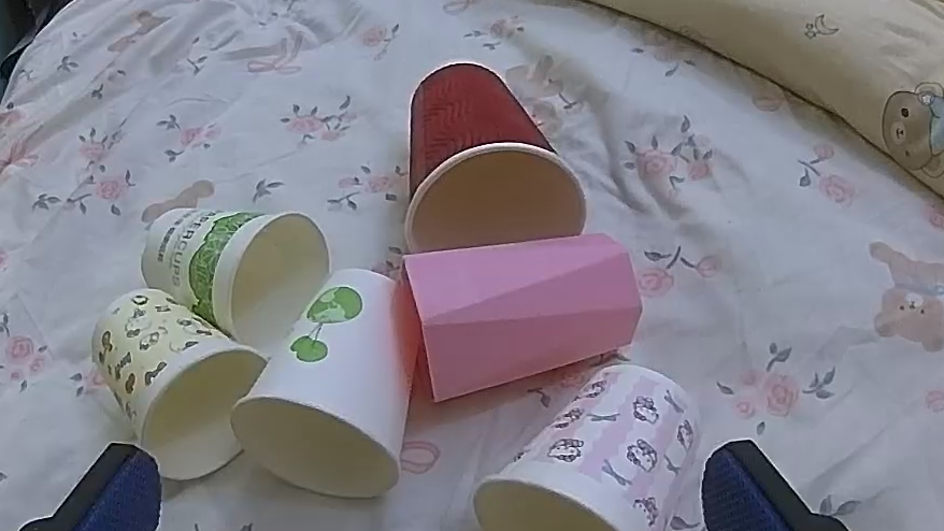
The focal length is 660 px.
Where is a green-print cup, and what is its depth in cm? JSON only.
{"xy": [328, 406], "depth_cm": 23.2}
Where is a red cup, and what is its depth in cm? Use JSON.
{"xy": [484, 173], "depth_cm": 29.6}
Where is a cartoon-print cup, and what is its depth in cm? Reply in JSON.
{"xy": [578, 513], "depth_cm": 19.7}
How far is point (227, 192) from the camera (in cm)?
41.7
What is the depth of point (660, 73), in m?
0.409
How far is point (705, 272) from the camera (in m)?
0.314
